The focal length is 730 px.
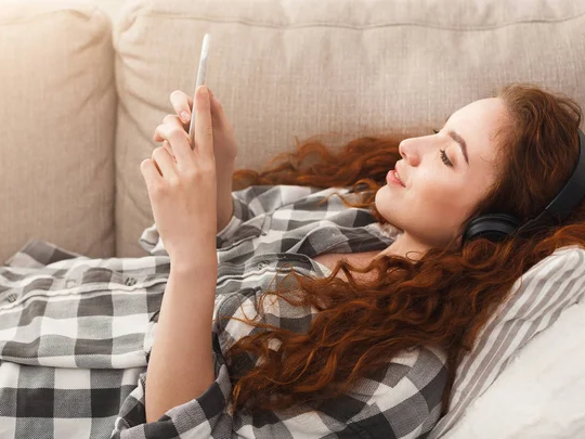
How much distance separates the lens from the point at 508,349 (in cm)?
108

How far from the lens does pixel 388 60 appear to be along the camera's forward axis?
150cm

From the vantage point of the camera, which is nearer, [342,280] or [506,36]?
[342,280]

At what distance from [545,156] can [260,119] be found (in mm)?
582

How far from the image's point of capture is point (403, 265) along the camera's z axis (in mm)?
1173

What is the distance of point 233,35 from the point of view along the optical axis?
151 cm

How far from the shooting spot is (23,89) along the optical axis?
4.87 ft

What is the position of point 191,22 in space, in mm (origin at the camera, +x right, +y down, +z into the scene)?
(-212, -412, 1523)

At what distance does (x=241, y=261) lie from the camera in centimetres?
140

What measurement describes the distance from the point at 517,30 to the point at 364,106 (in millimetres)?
355

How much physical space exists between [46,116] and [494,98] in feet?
2.92

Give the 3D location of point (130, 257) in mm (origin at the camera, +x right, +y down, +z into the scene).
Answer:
(-360, 84, 1624)

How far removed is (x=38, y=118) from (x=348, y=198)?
65 cm

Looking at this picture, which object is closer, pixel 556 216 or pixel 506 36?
pixel 556 216

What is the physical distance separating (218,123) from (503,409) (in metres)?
0.67

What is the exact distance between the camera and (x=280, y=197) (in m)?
1.51

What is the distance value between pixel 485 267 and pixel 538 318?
0.35ft

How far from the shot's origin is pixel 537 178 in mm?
1178

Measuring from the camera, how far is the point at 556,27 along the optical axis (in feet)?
4.90

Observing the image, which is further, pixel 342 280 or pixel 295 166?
pixel 295 166

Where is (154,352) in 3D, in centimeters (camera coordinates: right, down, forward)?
(-21, 20, 109)
